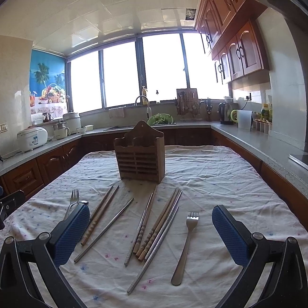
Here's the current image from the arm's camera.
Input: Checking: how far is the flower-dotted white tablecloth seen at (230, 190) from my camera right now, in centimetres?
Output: Maybe 34.8 cm.
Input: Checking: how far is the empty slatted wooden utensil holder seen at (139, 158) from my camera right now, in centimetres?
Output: Maybe 43.2 cm.
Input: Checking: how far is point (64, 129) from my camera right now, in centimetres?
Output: Maybe 147.4 cm.
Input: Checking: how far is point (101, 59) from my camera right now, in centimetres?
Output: Maybe 191.3 cm.
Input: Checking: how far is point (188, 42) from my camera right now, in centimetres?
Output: Maybe 169.9 cm.
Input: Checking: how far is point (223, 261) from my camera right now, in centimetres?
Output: Maybe 15.8 cm.
